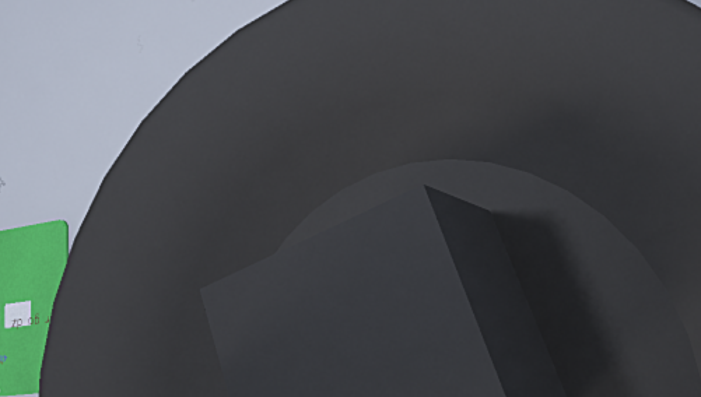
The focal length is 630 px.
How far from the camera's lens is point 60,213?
8.77 inches

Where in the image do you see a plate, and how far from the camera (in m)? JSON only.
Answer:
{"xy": [607, 217], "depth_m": 0.142}

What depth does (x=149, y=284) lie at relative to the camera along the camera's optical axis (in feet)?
0.60

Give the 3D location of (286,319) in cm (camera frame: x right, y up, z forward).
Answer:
(-1.1, -2.2, 11.9)

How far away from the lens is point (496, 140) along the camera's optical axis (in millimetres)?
154

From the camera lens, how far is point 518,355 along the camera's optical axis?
118 mm

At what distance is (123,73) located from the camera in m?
0.22

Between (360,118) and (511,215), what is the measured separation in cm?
4.7

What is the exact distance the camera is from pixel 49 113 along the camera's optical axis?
0.23m

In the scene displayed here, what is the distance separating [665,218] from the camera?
0.437 feet

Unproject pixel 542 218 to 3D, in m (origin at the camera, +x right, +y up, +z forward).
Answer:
(0.046, -0.005, 0.149)

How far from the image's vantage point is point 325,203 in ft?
0.57
